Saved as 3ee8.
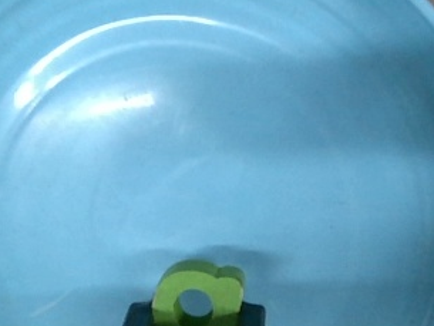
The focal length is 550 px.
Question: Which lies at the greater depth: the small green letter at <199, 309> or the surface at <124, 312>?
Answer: The surface at <124, 312>.

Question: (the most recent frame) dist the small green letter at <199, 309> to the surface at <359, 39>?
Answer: 8.8 centimetres.

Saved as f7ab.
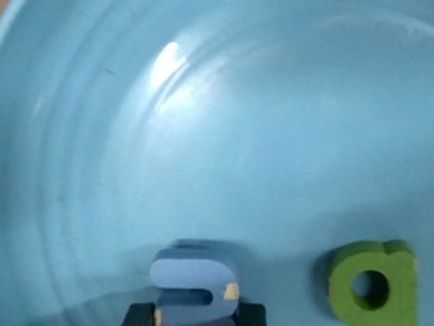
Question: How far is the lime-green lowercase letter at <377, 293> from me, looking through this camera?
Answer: 15.6 centimetres.

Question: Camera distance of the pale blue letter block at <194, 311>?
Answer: 14.9 centimetres.

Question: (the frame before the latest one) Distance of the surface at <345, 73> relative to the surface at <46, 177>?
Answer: 9.9 centimetres.

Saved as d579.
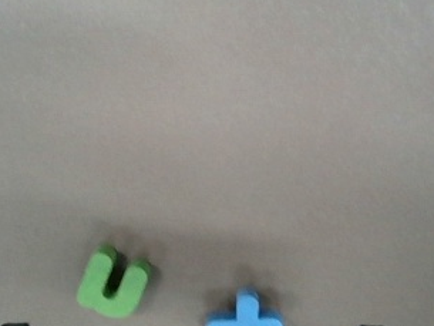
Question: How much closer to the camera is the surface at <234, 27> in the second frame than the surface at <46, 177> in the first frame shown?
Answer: 3.0 centimetres.

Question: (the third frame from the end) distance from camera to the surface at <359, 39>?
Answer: 15.4 centimetres.

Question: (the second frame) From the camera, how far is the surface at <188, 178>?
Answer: 16.0 centimetres.

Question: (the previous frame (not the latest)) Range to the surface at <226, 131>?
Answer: 15.5 centimetres.

